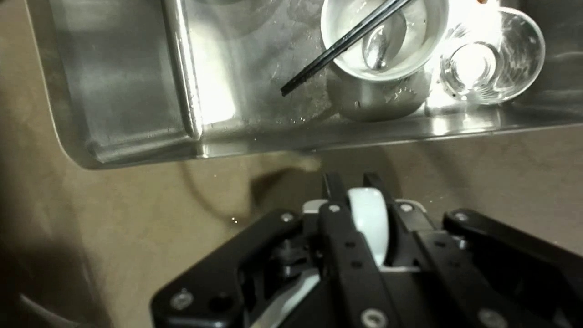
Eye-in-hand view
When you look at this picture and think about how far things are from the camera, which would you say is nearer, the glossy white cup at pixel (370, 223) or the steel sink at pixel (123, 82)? the glossy white cup
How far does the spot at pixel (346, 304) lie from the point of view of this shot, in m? 0.075 metres
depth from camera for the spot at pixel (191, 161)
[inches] 9.6 inches
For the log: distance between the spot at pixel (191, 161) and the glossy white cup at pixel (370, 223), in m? 0.157 metres
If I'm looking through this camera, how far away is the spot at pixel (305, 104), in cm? 40.0 centimetres
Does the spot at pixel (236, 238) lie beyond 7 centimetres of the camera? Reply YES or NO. YES
